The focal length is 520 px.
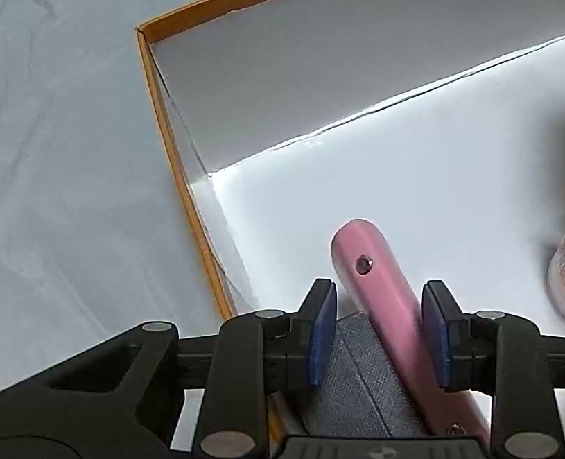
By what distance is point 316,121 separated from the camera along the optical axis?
304 millimetres

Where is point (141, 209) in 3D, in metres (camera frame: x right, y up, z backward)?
(-0.085, 0.010, -0.304)

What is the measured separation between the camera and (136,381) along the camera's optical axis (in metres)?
0.081

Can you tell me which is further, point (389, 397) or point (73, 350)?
point (73, 350)

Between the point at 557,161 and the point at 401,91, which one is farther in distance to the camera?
the point at 401,91

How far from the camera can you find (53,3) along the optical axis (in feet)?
1.448

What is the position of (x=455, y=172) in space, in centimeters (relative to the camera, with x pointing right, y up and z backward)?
(9.8, 3.2, -28.4)

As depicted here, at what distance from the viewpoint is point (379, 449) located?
6.3 cm

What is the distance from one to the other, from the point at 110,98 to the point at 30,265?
136mm

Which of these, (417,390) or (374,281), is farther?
(374,281)

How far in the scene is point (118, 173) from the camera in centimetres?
32.1

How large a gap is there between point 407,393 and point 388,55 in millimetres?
200

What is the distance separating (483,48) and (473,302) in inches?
6.55

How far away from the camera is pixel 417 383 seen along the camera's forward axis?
0.459ft

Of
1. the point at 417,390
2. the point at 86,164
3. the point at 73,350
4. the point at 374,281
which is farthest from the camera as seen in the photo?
the point at 86,164

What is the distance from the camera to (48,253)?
297mm

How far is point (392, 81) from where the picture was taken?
11.70 inches

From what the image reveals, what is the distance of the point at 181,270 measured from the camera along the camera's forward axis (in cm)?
28.1

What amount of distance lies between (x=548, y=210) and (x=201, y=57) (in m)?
0.203

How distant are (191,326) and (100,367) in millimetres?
176

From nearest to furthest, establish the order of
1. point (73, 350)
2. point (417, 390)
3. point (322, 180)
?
point (417, 390)
point (73, 350)
point (322, 180)

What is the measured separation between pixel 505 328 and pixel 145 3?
421 mm

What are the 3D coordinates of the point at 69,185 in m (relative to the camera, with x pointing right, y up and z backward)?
(-0.141, 0.025, -0.321)
